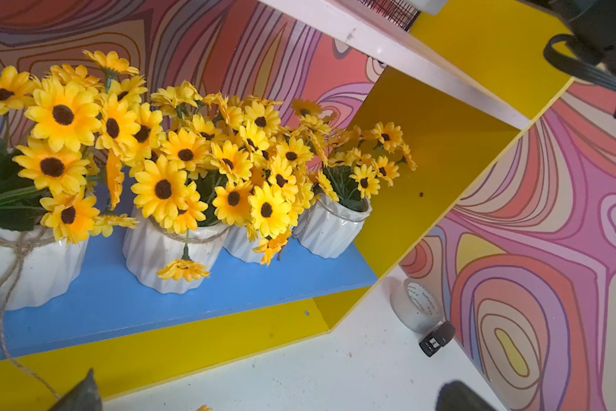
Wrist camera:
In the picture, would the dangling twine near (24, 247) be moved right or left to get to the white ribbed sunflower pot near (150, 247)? Right
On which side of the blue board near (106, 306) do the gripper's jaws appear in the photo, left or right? Right
